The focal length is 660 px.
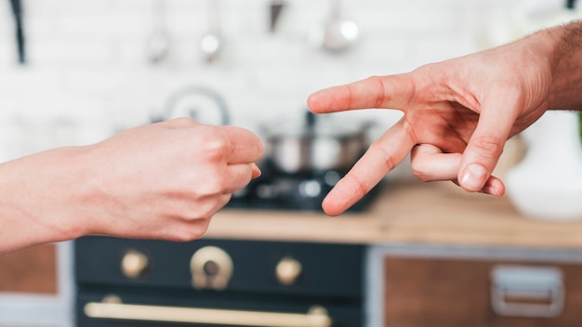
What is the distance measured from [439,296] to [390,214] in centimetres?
24

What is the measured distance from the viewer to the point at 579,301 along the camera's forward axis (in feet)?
5.16

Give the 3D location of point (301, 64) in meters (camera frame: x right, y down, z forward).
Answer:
(0.04, -0.34, 2.27)

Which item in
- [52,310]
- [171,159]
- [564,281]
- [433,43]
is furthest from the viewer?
[433,43]

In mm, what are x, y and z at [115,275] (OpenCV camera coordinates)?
(-476, 304, 1790)

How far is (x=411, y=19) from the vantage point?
2.19 metres

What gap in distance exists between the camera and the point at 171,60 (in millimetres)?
2342

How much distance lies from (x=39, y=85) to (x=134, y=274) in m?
1.02

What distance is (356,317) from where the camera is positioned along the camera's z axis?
66.2 inches

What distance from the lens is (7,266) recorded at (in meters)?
1.86

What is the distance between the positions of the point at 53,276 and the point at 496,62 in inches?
56.1

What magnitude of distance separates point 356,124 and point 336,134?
29 cm

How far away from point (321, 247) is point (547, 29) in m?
0.84

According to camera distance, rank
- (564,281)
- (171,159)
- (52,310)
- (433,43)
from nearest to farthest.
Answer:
(171,159), (564,281), (52,310), (433,43)

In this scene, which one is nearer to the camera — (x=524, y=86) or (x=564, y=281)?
(x=524, y=86)

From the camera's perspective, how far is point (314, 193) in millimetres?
1755

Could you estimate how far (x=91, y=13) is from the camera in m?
2.37

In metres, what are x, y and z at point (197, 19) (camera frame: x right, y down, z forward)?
(-0.33, -0.50, 2.31)

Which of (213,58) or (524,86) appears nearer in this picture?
(524,86)

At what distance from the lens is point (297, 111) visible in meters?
2.29

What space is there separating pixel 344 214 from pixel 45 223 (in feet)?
3.17

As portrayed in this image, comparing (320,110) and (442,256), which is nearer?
(320,110)

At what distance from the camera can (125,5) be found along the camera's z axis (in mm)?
2344
